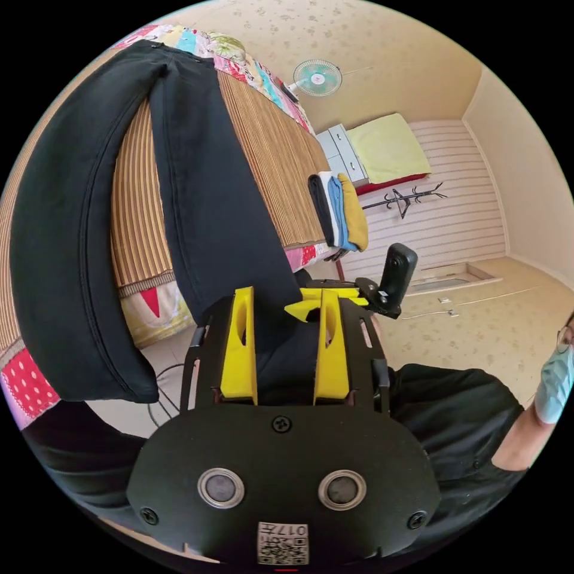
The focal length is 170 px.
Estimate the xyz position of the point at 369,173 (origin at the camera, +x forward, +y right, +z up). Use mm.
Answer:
(1696, 1026, 1557)

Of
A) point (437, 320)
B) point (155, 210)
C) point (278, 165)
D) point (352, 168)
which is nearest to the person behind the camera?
point (155, 210)

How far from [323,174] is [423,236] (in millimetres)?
2120

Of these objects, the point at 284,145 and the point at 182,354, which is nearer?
the point at 284,145

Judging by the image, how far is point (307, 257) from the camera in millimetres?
564

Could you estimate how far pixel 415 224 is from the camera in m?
1.857

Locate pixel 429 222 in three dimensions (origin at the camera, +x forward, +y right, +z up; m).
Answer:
(1.745, 1.949, 0.999)

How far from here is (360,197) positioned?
2075 millimetres

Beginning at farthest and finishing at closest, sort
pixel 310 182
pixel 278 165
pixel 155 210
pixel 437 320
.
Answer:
pixel 437 320 → pixel 310 182 → pixel 278 165 → pixel 155 210

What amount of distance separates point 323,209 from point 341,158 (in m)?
1.711

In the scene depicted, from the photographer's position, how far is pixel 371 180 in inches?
68.12

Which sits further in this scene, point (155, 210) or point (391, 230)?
point (391, 230)

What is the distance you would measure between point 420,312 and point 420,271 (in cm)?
127.9

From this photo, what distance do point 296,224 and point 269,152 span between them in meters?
0.268

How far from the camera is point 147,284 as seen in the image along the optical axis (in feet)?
0.559

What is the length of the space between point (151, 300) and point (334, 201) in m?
0.753

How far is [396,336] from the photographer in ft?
3.449

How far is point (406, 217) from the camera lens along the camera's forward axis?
6.178ft

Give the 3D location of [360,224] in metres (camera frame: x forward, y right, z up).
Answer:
(0.721, 0.336, 0.331)

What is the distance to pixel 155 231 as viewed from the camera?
7.15 inches

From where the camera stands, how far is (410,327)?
1060 millimetres

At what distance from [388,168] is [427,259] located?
137.2cm

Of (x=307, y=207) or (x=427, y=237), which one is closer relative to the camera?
(x=307, y=207)
